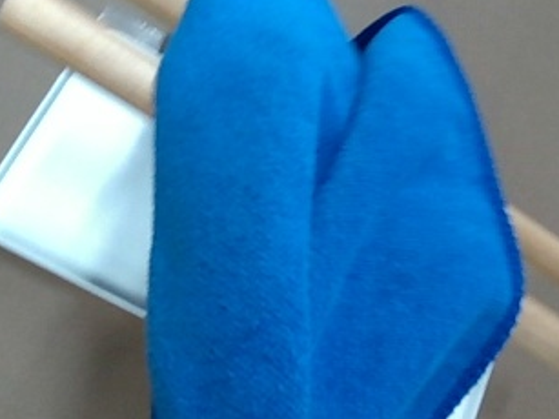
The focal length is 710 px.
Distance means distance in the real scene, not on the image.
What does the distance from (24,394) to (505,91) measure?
290 mm

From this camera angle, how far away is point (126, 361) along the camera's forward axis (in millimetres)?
295

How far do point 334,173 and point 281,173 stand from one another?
1.7 cm

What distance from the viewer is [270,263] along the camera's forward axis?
0.451 ft

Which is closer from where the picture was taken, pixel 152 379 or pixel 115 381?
pixel 152 379

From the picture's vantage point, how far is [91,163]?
30.5cm

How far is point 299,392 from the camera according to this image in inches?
5.05

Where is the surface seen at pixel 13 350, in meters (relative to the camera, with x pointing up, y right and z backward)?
(-0.056, -0.105, -0.282)

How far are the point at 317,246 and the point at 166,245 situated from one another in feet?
0.105

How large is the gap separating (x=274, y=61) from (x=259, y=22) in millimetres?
13

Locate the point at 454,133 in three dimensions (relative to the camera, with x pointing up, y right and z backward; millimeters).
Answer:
(19, 44, -176)

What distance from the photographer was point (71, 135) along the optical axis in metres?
0.305

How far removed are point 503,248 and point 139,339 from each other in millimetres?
178

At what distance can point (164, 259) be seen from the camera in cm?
14.5

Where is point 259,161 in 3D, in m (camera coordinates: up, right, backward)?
(0.010, -0.004, -0.148)

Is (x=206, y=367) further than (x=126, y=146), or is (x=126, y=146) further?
(x=126, y=146)

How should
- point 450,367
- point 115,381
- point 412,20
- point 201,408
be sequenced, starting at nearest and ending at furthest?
point 201,408, point 450,367, point 412,20, point 115,381

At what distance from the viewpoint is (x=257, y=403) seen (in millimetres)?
126

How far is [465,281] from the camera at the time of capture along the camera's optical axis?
0.530 feet

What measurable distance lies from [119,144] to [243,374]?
200 millimetres

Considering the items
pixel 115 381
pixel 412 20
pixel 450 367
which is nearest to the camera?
pixel 450 367

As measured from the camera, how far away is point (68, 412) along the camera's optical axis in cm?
28.3

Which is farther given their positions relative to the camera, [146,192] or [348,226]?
[146,192]
